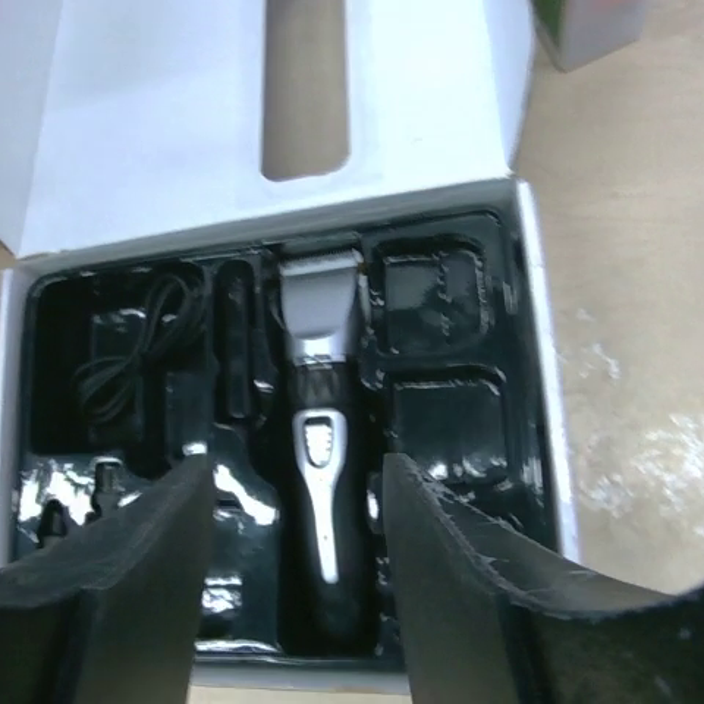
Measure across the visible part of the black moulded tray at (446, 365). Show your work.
True size ≈ 19.3 cm
Opposite edges: (250, 245), (301, 666)
Size in pixels = sqrt((301 - 250)^2 + (666 - 245)^2) = 424 px
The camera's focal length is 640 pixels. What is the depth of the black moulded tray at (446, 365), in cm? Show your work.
Depth = focal length * true size / size in pixels = 640 * 19.3 / 424 = 29.1 cm
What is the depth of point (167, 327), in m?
0.344
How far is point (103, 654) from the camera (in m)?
0.066
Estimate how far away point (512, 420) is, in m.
0.261
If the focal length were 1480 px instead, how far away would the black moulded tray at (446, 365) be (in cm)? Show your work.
Depth = focal length * true size / size in pixels = 1480 * 19.3 / 424 = 67.4 cm
